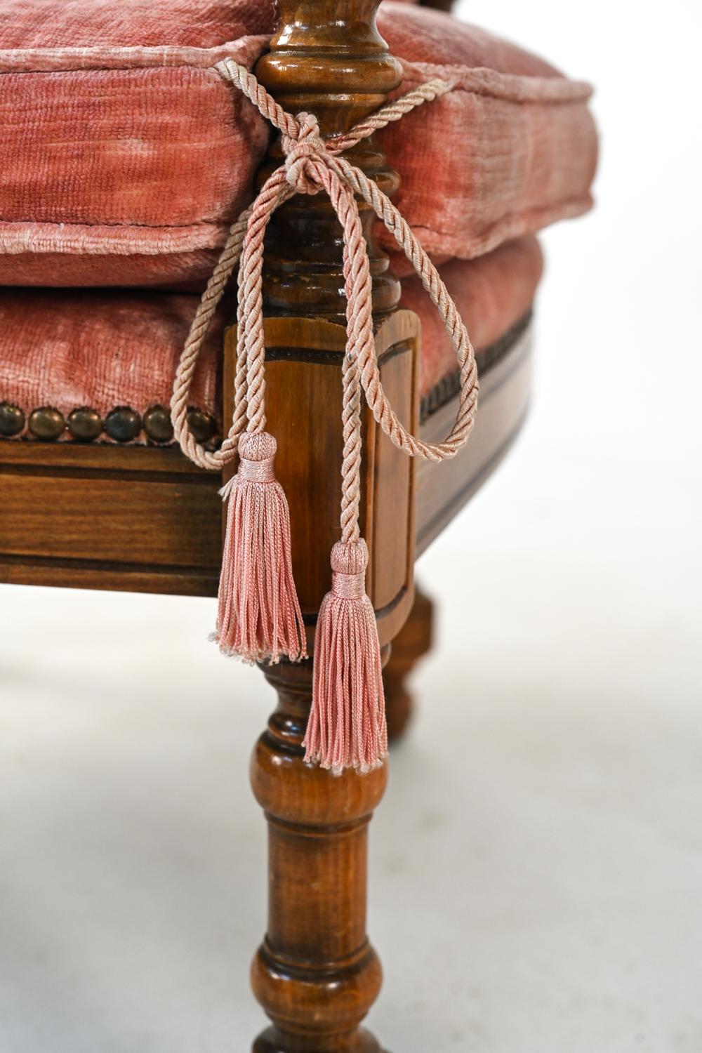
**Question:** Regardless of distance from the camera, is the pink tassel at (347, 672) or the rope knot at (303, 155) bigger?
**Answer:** The pink tassel.

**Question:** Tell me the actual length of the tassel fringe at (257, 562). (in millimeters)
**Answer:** 84 mm.

